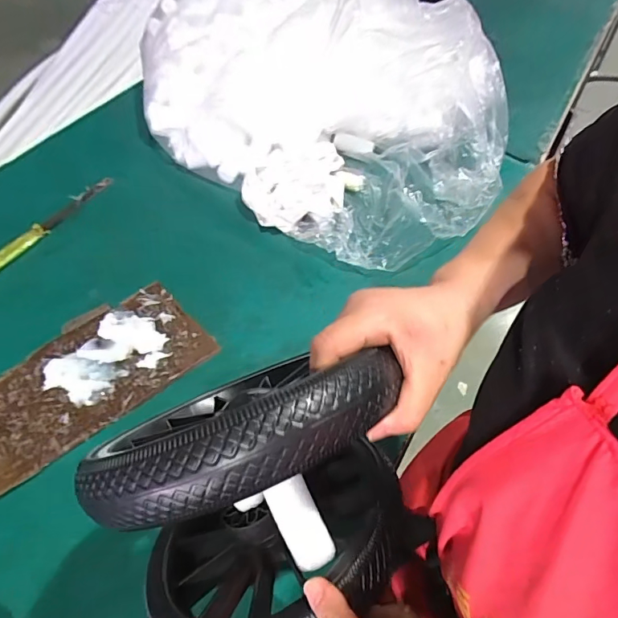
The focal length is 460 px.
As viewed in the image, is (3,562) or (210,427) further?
(3,562)

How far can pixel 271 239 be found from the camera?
0.726m

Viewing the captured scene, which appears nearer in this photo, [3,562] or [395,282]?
[3,562]

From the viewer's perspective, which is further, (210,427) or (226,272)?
(226,272)

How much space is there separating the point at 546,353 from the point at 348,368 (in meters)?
0.106

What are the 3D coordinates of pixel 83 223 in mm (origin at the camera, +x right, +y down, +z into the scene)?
(-335, -124, 741)

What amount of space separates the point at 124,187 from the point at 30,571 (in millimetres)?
560

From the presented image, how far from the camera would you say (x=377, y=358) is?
0.283 metres

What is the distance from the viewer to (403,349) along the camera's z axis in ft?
0.951

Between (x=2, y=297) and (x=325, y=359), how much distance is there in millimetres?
566

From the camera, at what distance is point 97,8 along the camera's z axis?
1.544 metres

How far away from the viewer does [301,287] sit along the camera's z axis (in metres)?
0.677

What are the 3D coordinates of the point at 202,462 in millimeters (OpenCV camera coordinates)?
(-52, 77, 229)

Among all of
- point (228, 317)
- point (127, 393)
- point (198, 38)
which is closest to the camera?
point (127, 393)

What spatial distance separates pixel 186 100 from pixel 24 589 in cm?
70.0

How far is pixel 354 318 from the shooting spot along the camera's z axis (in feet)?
0.945

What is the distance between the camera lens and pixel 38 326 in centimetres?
64.9

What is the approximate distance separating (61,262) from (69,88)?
1.046 meters

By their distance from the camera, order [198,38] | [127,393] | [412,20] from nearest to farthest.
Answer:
[127,393]
[412,20]
[198,38]

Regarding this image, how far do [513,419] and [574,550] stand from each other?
6.1 centimetres

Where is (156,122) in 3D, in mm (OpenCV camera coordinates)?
(-249, -306, 821)

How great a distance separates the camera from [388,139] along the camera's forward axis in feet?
2.629

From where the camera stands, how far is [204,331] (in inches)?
24.57
